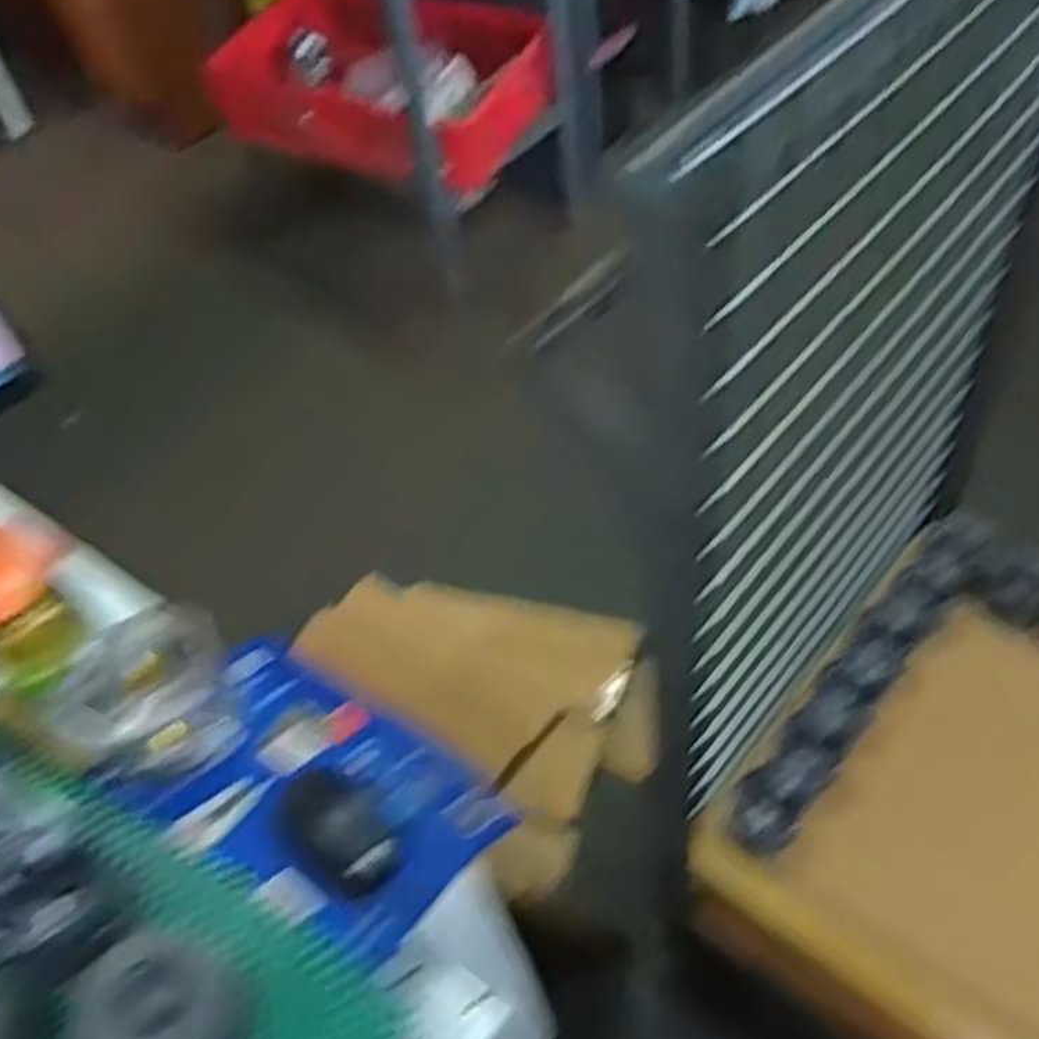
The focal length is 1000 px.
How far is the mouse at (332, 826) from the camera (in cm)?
77.4
